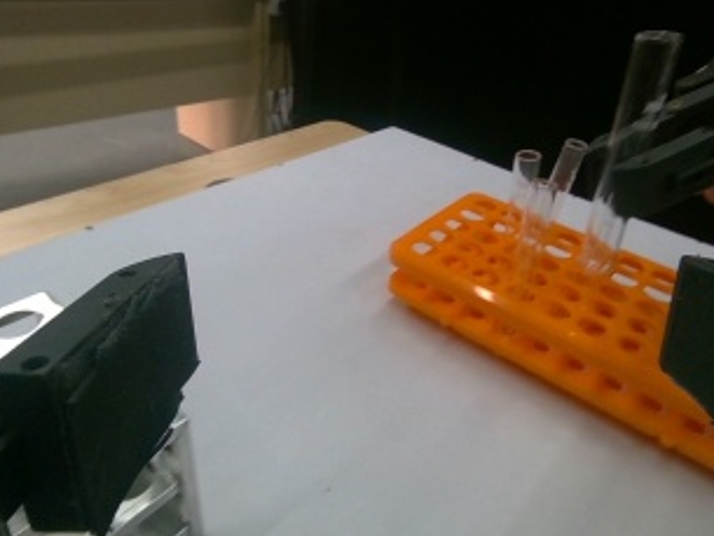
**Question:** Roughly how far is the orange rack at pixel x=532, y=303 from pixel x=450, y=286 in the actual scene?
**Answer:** Around 4.9 centimeters

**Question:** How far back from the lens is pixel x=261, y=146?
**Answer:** Around 61.5 centimeters

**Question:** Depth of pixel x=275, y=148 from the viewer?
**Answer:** Around 61.4 centimeters

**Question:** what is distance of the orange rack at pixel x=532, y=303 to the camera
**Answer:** Around 29.3 centimeters

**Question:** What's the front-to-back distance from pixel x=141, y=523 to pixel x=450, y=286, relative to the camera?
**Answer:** Around 12.4 centimeters

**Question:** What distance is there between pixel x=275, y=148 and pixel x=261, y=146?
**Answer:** Around 1.7 centimeters

